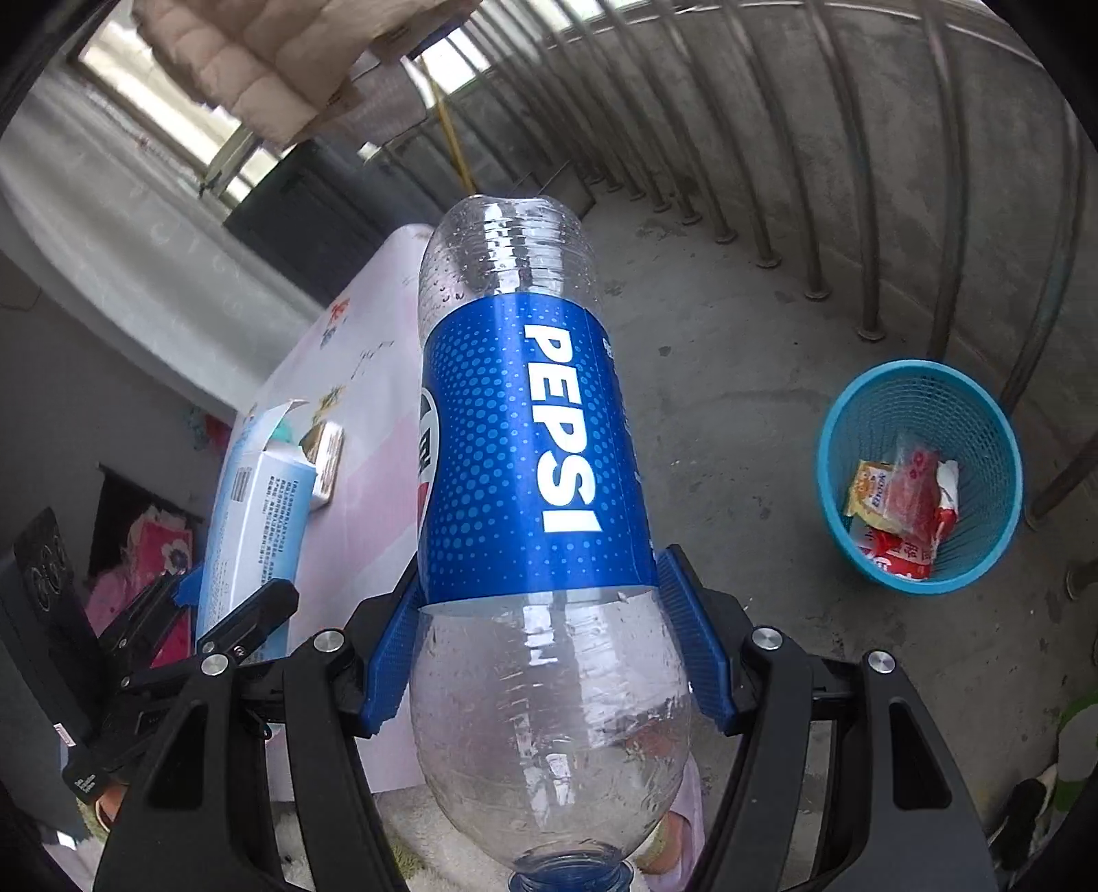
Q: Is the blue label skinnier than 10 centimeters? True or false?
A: True
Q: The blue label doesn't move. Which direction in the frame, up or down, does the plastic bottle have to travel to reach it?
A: Up
